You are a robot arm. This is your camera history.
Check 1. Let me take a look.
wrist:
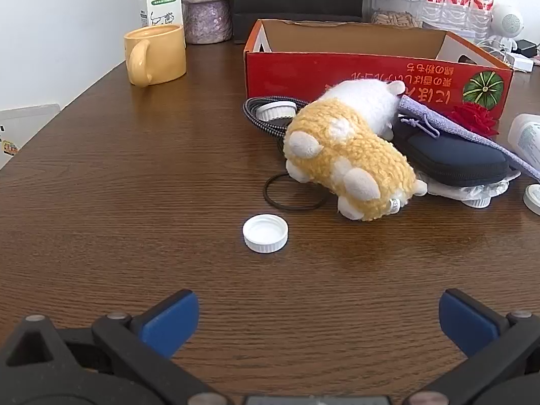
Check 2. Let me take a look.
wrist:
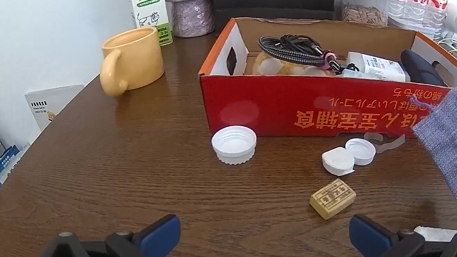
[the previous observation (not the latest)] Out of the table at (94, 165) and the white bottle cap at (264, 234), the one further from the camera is the table.
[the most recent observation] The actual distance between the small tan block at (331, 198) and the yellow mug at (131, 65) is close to 33.0 cm.
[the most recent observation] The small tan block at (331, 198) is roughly 2.4 cm across.
